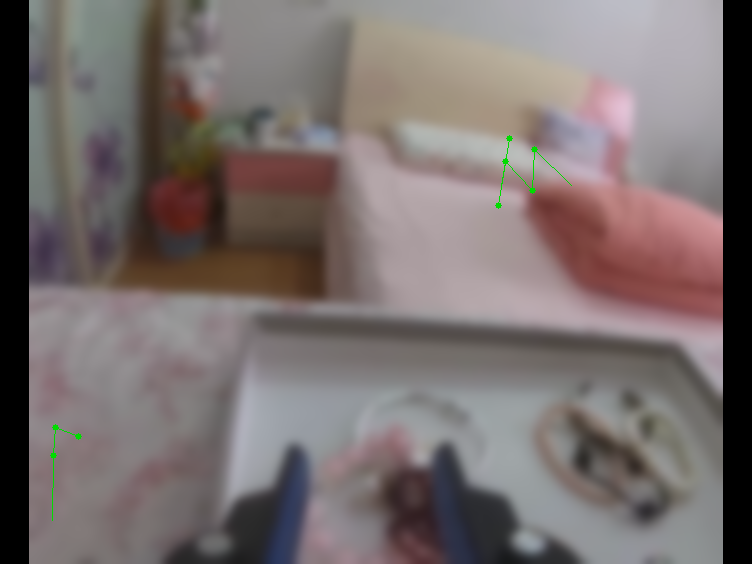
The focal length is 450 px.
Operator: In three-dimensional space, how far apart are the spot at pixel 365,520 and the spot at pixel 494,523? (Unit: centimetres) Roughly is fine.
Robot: 13
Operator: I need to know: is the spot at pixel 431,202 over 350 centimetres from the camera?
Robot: no
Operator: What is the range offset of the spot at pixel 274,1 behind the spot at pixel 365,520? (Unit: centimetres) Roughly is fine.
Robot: 153
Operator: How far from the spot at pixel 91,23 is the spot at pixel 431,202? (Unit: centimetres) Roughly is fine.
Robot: 132
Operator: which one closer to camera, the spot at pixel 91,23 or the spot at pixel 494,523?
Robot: spot at pixel 494,523
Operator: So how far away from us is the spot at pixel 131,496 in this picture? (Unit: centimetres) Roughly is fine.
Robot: 17
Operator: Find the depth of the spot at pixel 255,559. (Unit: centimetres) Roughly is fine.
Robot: 7
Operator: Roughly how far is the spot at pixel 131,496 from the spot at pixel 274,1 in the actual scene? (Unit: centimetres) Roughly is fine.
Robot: 209
